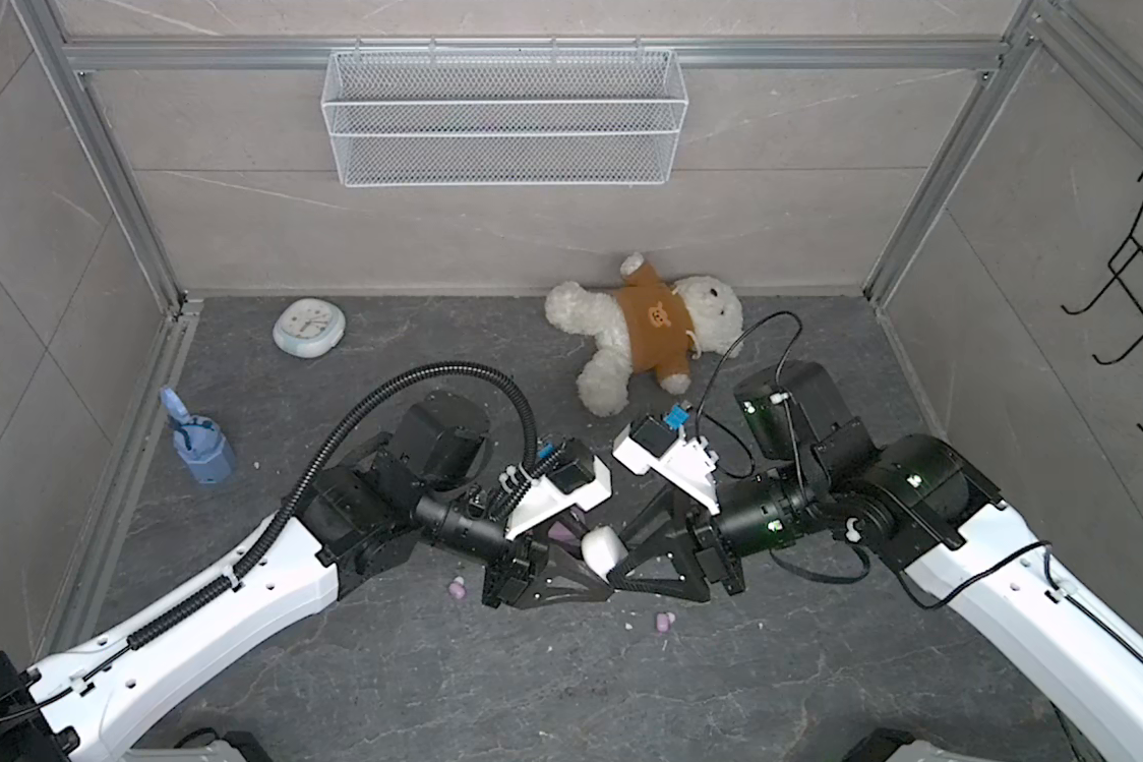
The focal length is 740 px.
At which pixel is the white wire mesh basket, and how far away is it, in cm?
(387, 116), 91.5 cm
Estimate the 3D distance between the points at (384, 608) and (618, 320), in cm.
51.2
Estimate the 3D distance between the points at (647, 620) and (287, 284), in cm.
78.3
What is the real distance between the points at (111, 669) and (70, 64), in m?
0.807
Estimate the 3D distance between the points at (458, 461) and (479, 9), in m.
0.612
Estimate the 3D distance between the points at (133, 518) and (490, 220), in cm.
66.6
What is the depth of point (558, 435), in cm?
55.7
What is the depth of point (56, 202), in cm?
97.1
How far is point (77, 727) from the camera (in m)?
0.405
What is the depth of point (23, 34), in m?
0.886
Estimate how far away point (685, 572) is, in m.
0.580
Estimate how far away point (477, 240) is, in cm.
118.7
